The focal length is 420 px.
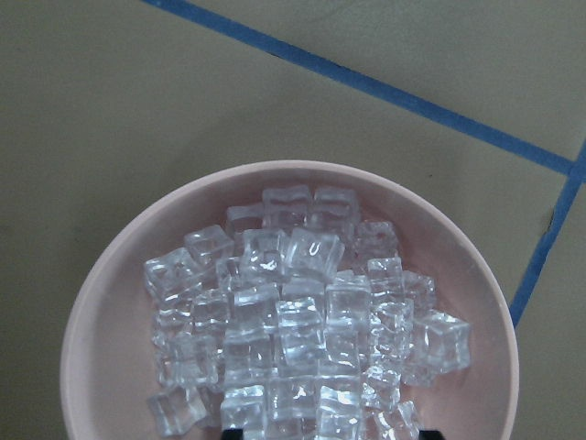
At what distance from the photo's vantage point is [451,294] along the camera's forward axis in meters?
0.220

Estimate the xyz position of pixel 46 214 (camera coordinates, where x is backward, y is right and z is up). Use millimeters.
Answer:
(-273, -160, 3)

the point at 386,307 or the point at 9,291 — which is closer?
the point at 386,307

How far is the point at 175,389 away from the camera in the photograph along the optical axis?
239mm

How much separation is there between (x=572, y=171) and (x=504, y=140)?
5.0 centimetres

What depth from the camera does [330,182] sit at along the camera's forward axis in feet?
0.650

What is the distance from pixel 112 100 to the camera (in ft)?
0.876

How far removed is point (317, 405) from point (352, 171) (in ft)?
0.434

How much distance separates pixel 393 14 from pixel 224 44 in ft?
0.352

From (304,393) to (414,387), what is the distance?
0.063 metres

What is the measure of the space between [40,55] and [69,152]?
62 mm

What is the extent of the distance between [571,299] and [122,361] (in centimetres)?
28.7

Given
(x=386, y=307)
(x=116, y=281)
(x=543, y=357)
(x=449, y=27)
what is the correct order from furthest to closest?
(x=543, y=357)
(x=449, y=27)
(x=386, y=307)
(x=116, y=281)

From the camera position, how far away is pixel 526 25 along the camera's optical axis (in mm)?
267

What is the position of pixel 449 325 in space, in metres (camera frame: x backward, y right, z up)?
(-0.222, 0.081, -0.056)

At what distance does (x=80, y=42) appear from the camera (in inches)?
10.36

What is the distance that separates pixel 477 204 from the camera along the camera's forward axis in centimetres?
27.8

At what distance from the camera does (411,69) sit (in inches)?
10.57

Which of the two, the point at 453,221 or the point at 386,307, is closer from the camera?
the point at 386,307

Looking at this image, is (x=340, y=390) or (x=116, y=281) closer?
(x=116, y=281)

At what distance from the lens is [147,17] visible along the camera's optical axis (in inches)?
10.34

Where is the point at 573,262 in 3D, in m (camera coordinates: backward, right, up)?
(-0.284, 0.188, -0.030)

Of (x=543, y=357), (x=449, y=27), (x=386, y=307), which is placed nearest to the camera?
(x=386, y=307)
